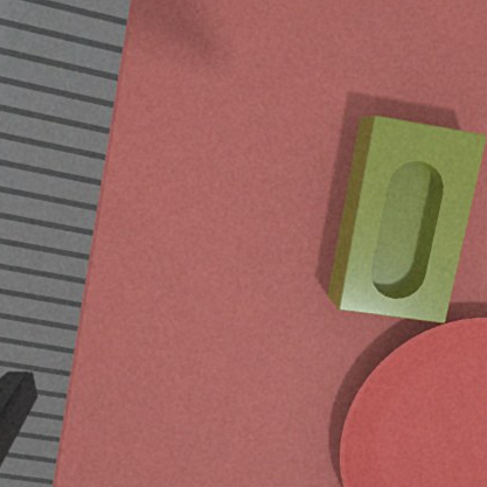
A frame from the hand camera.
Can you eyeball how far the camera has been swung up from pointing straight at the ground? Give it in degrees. 10 deg
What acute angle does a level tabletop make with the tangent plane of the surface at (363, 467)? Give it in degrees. 23 deg
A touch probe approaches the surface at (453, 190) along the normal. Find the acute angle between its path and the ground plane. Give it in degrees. 90 deg
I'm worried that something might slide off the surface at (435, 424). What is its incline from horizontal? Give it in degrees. 0 deg
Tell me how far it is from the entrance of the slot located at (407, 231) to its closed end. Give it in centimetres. 1 cm
